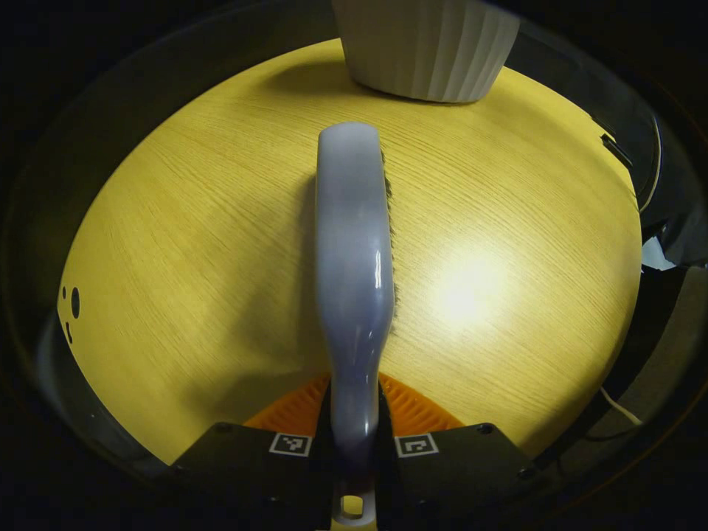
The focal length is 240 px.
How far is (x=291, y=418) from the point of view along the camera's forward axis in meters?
0.080

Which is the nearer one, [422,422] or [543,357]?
[422,422]

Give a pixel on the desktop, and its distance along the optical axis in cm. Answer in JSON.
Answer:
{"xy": [194, 258], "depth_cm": 15.9}

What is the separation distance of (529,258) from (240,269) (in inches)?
8.61

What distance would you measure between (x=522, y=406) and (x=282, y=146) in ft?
1.075

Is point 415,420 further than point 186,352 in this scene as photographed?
No

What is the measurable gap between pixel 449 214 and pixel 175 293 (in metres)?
0.229

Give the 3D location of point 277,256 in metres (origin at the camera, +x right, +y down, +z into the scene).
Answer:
(-0.052, -0.007, 0.156)

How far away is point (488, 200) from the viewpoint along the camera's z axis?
0.157 meters

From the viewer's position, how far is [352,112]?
0.179 m

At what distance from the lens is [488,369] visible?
13.5cm

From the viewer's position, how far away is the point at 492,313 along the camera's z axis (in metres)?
0.142

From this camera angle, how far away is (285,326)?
147mm

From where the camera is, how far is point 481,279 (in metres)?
0.147

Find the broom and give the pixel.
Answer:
(355,251)

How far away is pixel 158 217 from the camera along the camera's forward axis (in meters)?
0.167

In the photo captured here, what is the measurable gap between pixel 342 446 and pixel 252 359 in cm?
10.0

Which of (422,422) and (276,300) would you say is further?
(276,300)

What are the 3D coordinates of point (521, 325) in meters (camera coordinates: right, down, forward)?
(0.125, 0.050, 0.139)
